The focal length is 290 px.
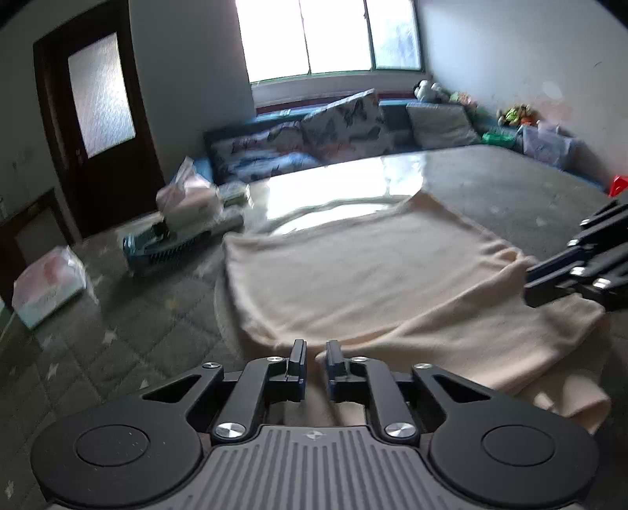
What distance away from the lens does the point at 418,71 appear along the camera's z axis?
2.500 m

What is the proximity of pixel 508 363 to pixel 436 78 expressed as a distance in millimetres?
3446

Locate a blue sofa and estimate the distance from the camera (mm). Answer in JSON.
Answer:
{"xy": [396, 117], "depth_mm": 2002}

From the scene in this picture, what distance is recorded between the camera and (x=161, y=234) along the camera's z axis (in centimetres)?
36.9

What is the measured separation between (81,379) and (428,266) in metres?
0.344

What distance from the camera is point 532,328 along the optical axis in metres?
0.174

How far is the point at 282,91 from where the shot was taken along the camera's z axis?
88.69 inches

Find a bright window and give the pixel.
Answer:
(329, 35)

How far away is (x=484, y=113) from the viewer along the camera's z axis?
202.5 centimetres

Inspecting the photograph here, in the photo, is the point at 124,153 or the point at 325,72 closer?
the point at 124,153

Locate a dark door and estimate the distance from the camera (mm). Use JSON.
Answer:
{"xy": [94, 117], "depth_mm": 1628}

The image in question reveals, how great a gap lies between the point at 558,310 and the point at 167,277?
394 mm

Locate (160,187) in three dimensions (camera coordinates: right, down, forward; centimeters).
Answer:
(-118.9, -68.4, 190.8)

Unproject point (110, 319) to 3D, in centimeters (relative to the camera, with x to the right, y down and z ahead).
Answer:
(-22.2, 4.5, 25.3)

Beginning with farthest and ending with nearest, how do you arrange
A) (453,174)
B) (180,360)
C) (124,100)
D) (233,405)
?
1. (124,100)
2. (453,174)
3. (180,360)
4. (233,405)

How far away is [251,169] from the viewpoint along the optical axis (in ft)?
5.310

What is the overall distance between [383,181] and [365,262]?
9.80 inches

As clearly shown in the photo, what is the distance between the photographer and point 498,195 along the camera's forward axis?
0.387 meters

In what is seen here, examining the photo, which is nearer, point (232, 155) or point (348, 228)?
point (348, 228)

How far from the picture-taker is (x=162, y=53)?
1.350 metres
